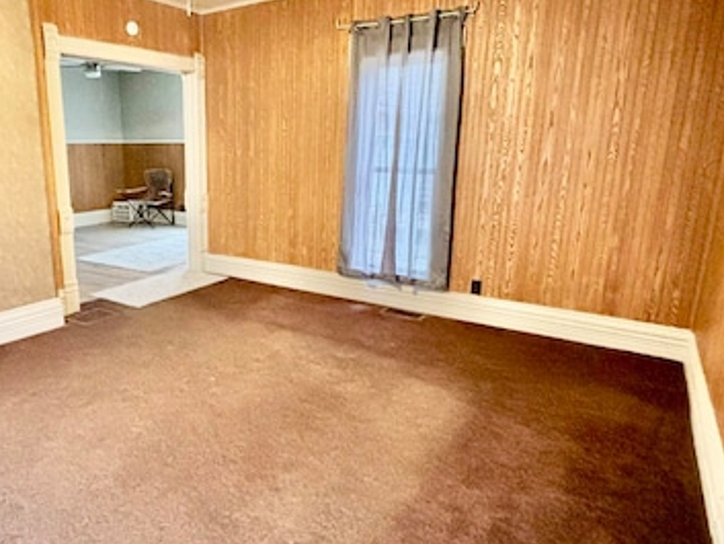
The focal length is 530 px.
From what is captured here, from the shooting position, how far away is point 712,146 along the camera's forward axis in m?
3.50

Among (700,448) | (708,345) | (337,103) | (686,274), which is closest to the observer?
(700,448)

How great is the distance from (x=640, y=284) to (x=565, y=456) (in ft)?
5.52

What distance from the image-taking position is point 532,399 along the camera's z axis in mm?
2957

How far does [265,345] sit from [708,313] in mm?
2362

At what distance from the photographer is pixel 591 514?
2.05 metres

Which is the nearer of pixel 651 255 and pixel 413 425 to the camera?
pixel 413 425

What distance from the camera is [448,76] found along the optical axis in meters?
3.95

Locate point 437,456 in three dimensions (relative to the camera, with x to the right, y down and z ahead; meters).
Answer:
(0.29, 0.77, 2.31)

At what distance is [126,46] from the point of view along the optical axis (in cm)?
405

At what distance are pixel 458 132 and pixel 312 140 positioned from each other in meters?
1.19

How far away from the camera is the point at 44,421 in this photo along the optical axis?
86.6 inches

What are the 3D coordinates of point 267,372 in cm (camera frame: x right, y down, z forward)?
(-56, 57, 298)

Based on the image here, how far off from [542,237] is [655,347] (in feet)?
3.04

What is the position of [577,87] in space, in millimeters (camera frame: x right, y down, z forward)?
(1245, -1119, 3712)

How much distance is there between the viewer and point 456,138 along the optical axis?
401 cm

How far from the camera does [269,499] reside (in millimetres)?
1891

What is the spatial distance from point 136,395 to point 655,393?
2.69m

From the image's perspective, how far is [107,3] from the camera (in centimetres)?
388

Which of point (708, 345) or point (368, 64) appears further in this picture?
point (368, 64)

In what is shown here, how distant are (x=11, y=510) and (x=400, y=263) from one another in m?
3.13

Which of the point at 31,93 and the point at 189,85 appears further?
the point at 189,85

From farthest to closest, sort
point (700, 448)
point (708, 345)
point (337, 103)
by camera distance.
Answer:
point (337, 103) > point (708, 345) > point (700, 448)
